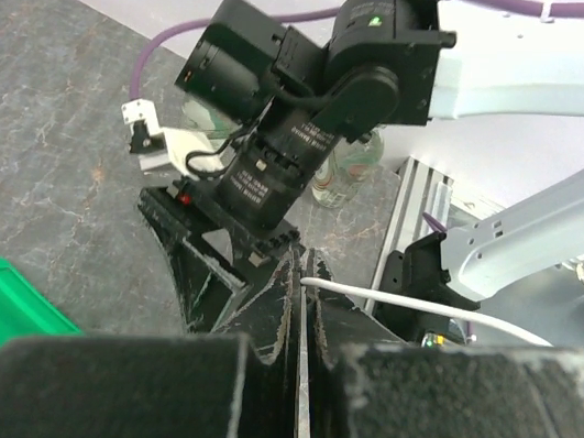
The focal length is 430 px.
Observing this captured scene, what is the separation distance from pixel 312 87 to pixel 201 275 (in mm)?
150

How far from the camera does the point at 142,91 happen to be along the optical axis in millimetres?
628

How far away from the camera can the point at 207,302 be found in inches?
12.28

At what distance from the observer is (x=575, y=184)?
335 mm

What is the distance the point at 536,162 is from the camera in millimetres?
663

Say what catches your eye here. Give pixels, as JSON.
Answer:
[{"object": "clear glass bottle", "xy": [339, 174]}]

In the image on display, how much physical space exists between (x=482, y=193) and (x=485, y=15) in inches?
21.96

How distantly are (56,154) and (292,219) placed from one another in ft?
0.988

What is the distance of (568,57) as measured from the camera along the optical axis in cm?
22.4

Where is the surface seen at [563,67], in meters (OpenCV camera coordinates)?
(0.150, -0.084, 0.228)

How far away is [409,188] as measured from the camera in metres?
0.698

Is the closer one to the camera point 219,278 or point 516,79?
point 516,79

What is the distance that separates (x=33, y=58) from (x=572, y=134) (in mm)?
774

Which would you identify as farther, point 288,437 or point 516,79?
point 516,79

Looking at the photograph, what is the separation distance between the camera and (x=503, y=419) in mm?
30

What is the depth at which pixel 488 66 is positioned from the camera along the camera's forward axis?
0.761 ft

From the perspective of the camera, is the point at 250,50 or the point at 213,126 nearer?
the point at 250,50

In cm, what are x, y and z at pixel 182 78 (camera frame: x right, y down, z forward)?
(-7.0, -8.9, 27.4)
